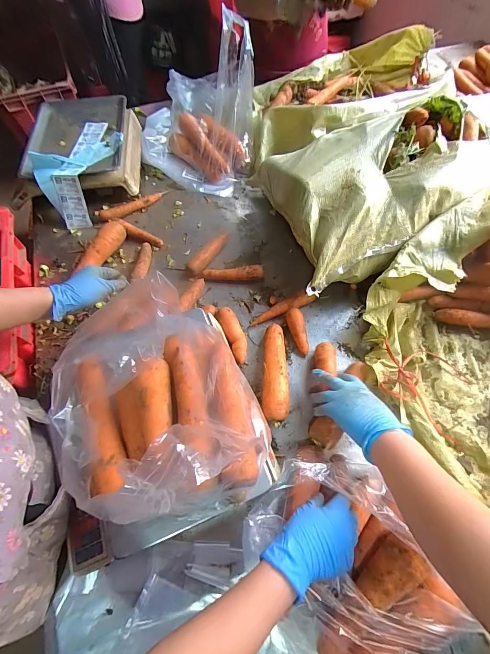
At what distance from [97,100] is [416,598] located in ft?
4.255

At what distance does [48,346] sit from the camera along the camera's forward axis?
0.650 metres

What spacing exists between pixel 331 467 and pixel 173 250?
0.591 meters

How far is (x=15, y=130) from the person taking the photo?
1502mm

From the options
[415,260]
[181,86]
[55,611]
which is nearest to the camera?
[55,611]

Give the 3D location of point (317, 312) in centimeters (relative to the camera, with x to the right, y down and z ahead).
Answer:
(16.2, -3.3, 68.5)

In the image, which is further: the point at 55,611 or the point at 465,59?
the point at 465,59

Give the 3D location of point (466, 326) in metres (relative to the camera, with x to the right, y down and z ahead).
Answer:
(0.470, -0.002, 0.648)

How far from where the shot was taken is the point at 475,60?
3.493 ft

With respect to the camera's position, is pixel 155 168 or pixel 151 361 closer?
pixel 151 361

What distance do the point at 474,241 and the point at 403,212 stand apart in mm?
140

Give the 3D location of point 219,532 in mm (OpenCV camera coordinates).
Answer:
(-40, 328, 488)

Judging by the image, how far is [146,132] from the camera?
0.958 m

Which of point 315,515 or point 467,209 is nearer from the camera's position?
point 315,515

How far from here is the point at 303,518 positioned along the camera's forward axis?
0.397 m

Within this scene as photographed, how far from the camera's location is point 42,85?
1.434 metres

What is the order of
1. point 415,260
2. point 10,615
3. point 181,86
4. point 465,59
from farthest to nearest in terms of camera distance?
point 465,59
point 181,86
point 415,260
point 10,615

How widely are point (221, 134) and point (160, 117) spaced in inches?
11.86

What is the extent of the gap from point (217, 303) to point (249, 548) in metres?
0.459

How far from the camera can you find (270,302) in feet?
2.260

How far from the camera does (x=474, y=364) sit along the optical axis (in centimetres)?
62.1

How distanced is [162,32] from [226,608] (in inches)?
97.73

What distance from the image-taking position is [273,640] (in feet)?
1.421
